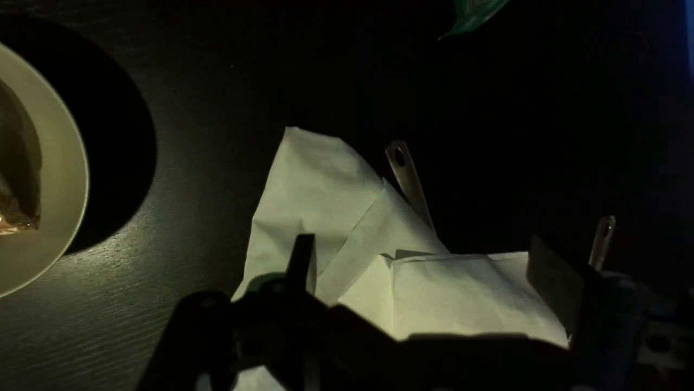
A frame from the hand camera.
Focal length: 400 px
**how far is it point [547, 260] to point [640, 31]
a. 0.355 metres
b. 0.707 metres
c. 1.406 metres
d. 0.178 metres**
a

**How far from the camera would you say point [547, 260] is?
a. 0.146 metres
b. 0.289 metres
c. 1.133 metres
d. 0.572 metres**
a

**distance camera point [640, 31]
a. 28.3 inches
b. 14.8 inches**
b

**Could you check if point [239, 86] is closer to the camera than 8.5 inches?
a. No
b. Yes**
a

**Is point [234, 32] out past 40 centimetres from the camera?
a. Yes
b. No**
b

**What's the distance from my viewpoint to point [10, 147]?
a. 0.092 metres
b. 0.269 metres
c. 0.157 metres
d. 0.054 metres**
b

